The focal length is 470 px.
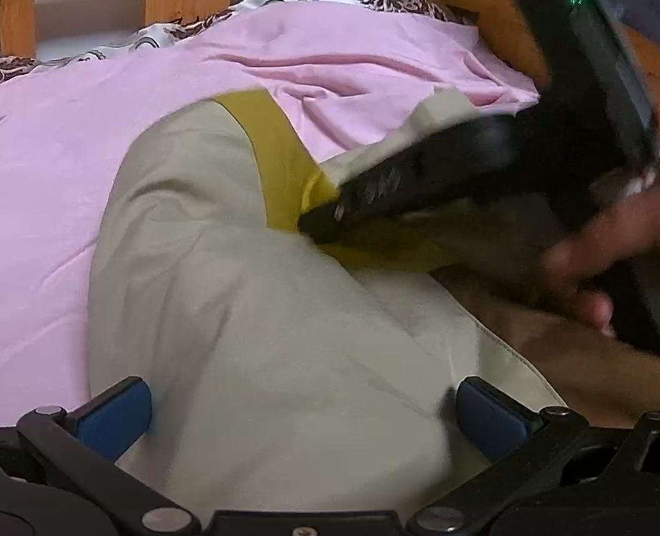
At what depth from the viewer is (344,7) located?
1.472 feet

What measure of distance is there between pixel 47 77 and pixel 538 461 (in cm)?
49.5

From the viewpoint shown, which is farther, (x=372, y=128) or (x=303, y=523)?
(x=372, y=128)

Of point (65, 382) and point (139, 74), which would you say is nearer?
point (65, 382)

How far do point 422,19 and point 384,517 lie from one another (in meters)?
0.513

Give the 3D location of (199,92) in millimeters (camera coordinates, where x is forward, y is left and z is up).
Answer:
(364, 108, 148)

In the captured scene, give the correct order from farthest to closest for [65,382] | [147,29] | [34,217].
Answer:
[147,29] > [34,217] > [65,382]

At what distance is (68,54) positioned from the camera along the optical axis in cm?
46.9

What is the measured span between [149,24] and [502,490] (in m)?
0.600

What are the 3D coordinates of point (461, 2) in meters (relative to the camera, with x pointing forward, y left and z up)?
(0.529, -0.176, 0.348)

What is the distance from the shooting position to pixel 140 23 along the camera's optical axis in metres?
0.501

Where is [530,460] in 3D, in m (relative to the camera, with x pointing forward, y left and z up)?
(0.074, -0.036, -0.034)

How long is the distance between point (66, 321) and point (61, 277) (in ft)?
0.117

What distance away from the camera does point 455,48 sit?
449 mm

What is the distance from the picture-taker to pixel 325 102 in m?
0.381

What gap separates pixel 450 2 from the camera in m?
0.542

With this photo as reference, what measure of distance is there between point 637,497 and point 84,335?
20.4cm

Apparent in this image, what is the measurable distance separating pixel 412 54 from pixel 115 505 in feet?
1.471

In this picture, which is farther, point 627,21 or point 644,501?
point 627,21

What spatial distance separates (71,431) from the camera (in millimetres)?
87

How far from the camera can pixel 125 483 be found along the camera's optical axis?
65 mm

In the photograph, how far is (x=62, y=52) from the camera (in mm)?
464

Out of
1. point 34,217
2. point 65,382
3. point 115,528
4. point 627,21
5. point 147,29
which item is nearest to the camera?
point 115,528
